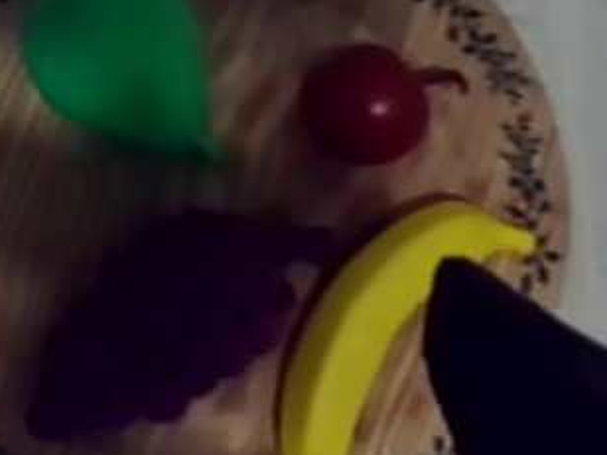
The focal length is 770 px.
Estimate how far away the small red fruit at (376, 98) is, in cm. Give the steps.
Real span ~ 4.7 cm
Edges: (329, 55), (420, 139)
Apparent span = sqrt((420 - 329)**2 + (139 - 55)**2) = 124 px
Depth = focal length * real span / apparent span = 770 * 4.7 / 124 = 29.2 cm
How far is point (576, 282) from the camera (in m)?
0.327
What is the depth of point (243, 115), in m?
0.312
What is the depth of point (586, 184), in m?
0.333
